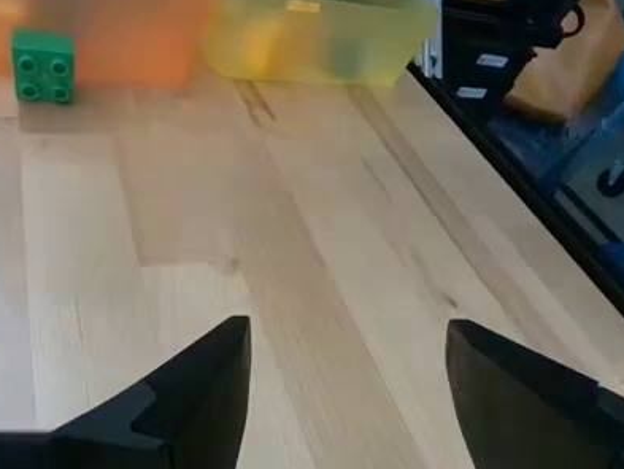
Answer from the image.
Operator: If an object sitting exactly at the photo's centre swapped places with the green block near [42, 50], which way would the green block near [42, 50] move, left or right?
A) left B) right
Robot: B) right
Operator: Gust hitting the green block near [42, 50] on its centre-facing side: would it move left or right in the photo?
A) right B) left
Robot: B) left
